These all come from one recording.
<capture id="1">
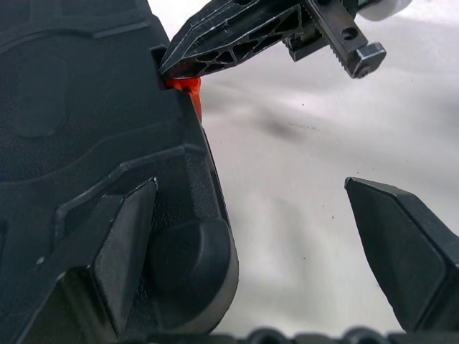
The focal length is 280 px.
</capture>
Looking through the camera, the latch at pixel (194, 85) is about 145 millimetres away.
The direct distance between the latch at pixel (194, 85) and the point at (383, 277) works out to 118 millimetres.
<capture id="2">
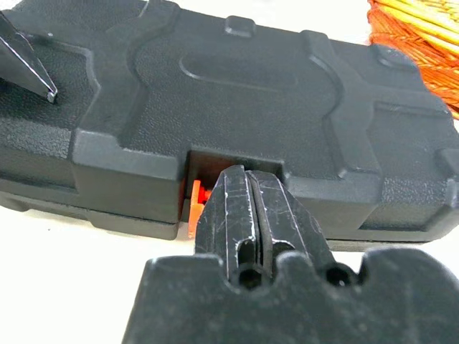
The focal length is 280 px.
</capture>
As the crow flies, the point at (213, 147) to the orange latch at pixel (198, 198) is 22 millimetres.
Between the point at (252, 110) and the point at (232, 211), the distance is 64 millimetres.
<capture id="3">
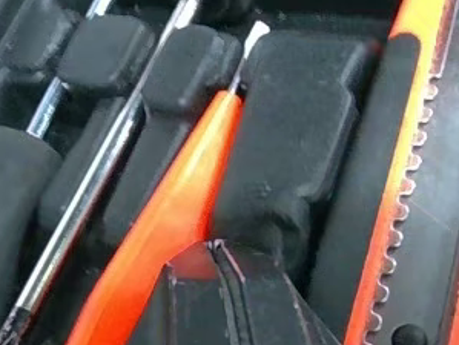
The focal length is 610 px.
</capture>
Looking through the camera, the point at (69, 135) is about 131 millimetres away.
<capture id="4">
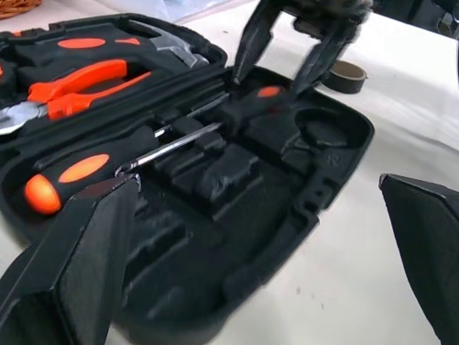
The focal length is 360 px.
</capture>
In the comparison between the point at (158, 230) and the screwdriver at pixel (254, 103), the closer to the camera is the point at (158, 230).
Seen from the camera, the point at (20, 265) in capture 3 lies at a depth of 113 millimetres.
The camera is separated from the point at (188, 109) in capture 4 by 266 millimetres.
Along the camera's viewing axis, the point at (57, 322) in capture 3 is 109 millimetres out.
